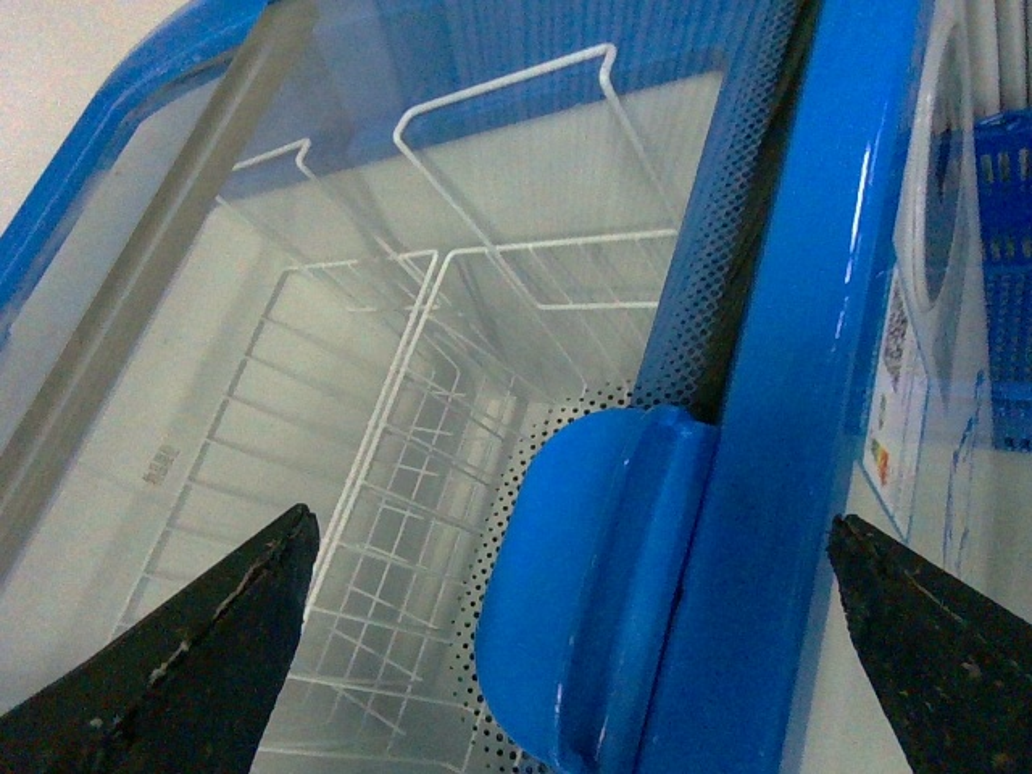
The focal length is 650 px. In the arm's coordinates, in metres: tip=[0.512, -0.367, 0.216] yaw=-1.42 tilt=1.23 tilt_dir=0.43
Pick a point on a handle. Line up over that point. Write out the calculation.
Handle: at (590, 597)
Going straight down, the gripper lands at: (663, 587)
Error right in the image ≈ -0.011 m
Error up in the image ≈ -0.002 m
Image right, in the arm's axes = (cos(yaw), sin(yaw)) = (cos(-1.42), sin(-1.42)) = (0.150, -0.989)
Image up, in the arm's axes = (-sin(yaw), cos(yaw)) = (0.989, 0.150)
Move = error right * image right + error up * image up = -0.011 * (0.150, -0.989) + (-0.002) * (0.989, 0.150) = (-0.004, 0.011) m
New position = tip + move = (0.512, -0.367) + (-0.004, 0.011) = (0.508, -0.356) m
Distance to move = sqrt((-0.004)^2 + 0.011^2) = 0.012 m
Lined up to begin with (within 0.02 m)? 0.012 < 0.02, so yes
